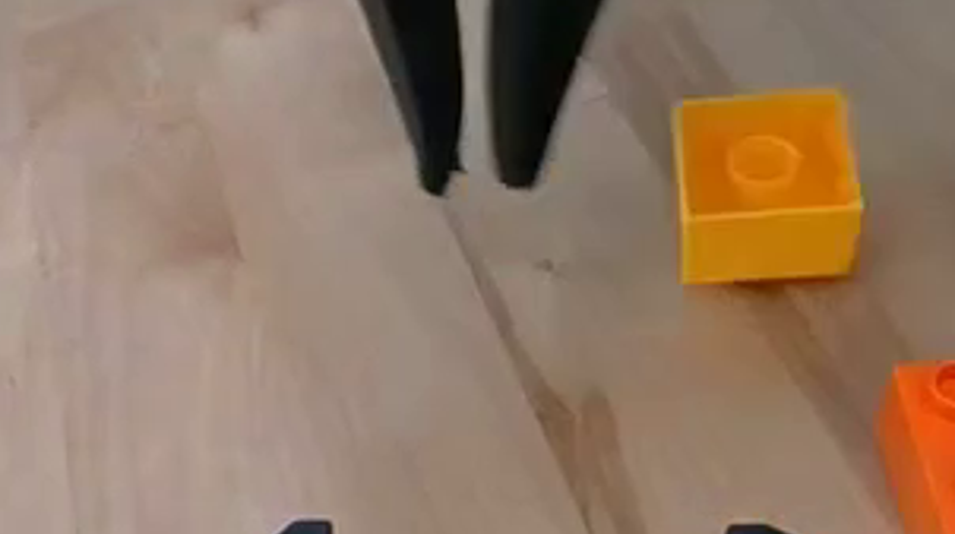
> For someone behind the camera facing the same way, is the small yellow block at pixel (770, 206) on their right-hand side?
Yes
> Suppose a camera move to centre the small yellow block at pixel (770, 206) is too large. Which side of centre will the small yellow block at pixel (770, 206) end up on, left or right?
Left
